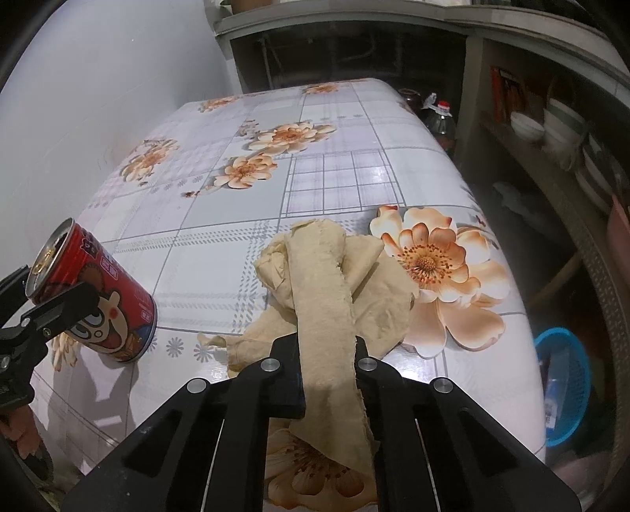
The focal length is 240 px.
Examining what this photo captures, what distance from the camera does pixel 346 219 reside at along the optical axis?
0.581 ft

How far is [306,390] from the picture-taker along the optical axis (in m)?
0.070

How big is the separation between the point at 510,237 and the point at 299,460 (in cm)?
94.6

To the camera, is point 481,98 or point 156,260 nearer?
point 156,260

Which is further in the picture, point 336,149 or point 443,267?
point 336,149

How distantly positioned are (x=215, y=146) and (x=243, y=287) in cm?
25.4

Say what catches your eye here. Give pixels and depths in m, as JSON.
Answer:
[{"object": "table", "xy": [354, 173], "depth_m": 0.212}, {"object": "crumpled paper", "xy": [335, 284], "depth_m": 0.085}]

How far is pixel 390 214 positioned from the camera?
0.175m

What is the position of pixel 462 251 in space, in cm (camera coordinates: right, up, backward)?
(9.5, 0.5, -14.6)

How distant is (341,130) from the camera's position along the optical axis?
275 mm

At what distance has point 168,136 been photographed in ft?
1.255

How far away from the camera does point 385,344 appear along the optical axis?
116 mm

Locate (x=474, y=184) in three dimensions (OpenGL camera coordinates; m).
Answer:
(0.668, 0.322, -0.876)

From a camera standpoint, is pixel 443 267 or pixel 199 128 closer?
pixel 443 267

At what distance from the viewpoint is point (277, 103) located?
15.36 inches

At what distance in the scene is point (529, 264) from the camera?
2.034ft

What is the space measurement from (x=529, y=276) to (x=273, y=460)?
88.6cm

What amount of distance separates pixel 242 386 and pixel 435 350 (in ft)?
0.319
